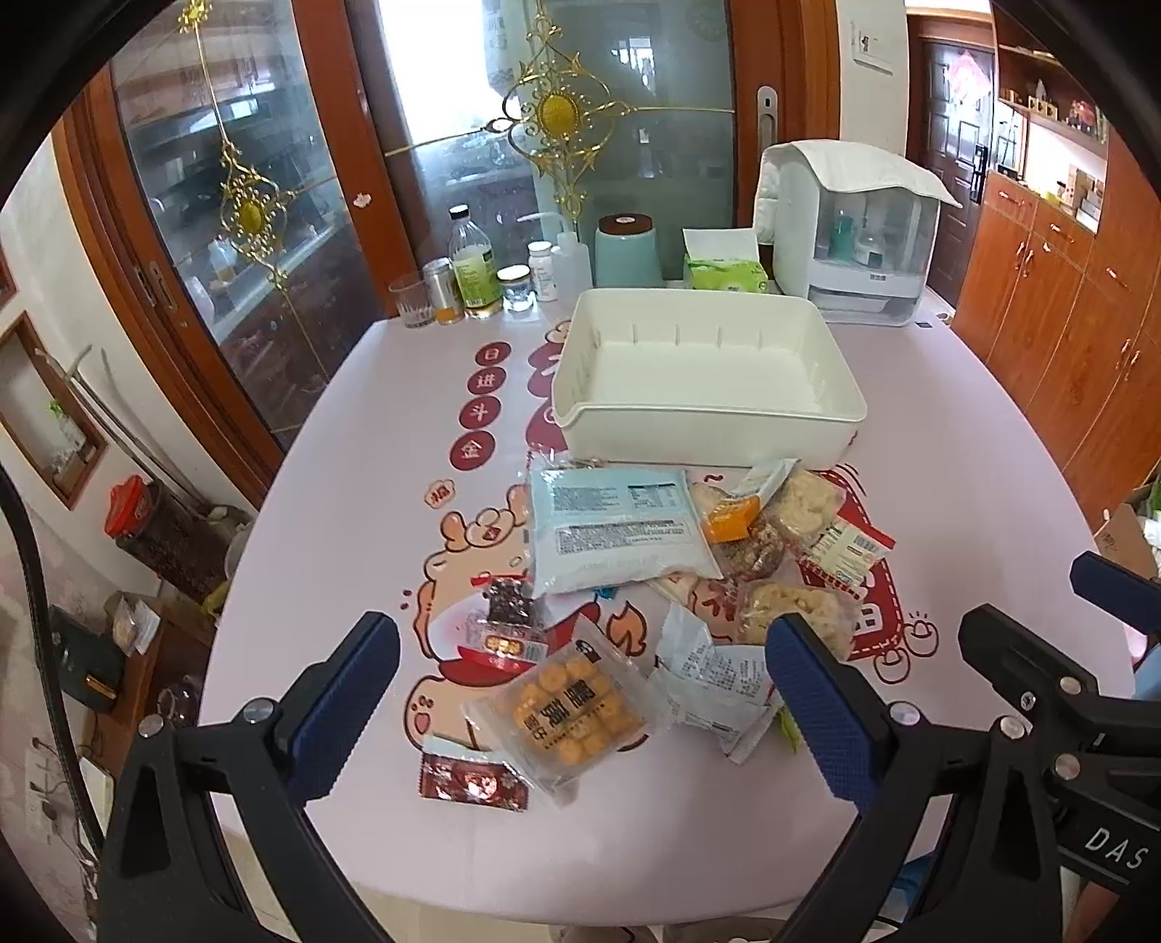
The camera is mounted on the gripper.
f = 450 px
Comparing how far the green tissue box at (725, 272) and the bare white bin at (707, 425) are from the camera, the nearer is the bare white bin.
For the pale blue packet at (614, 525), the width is 14 centimeters.
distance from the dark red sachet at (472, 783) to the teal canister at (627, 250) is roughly 69 centimeters
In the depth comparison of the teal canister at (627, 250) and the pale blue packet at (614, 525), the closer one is the pale blue packet.
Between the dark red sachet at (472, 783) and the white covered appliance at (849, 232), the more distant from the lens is the white covered appliance.
